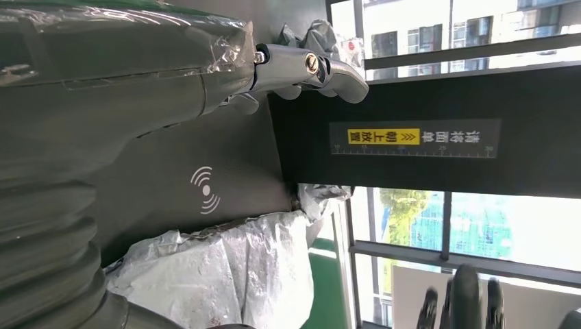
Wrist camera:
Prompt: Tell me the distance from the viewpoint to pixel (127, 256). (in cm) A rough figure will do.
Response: approximately 24 cm

